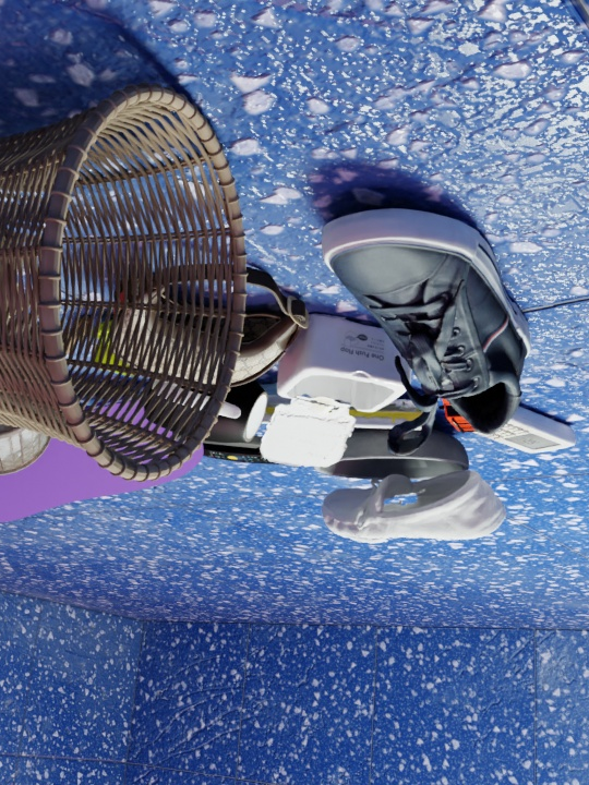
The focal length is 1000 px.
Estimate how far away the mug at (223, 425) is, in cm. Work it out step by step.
Opposite edges: (145, 416), (267, 403)
Real span across the view: about 11.5 cm
Span in pixels = sqrt((267 - 145)^2 + (416 - 403)^2) = 123 px
Distance from the camera = focal length * real span / span in pixels = 1000 * 11.5 / 123 = 93.5 cm
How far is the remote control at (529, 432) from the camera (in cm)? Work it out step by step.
Opposite edges: (484, 433), (575, 443)
Real span across the view: about 9.9 cm
Span in pixels = sqrt((575 - 484)^2 + (443 - 433)^2) = 92 px
Distance from the camera = focal length * real span / span in pixels = 1000 * 9.9 / 92 = 107.6 cm
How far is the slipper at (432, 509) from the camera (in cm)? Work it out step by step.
Opposite edges: (322, 514), (502, 502)
Real span across the view: about 21.2 cm
Span in pixels = sqrt((502 - 322)^2 + (514 - 502)^2) = 180 px
Distance from the camera = focal length * real span / span in pixels = 1000 * 21.2 / 180 = 117.8 cm
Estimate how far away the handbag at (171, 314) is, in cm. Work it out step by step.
Opposite edges: (147, 294), (276, 361)
Real span across the view: about 12.3 cm
Span in pixels = sqrt((276 - 147)^2 + (361 - 294)^2) = 145 px
Distance from the camera = focal length * real span / span in pixels = 1000 * 12.3 / 145 = 84.8 cm
